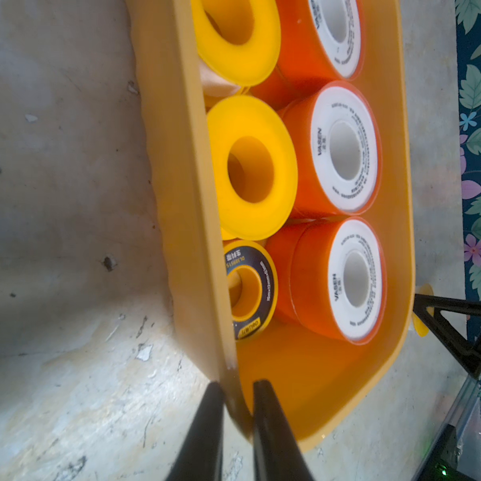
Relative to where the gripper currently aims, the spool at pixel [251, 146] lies three millimetres to the right and seventy millimetres up.
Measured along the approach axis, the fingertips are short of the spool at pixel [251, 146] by fifty-nine millimetres.
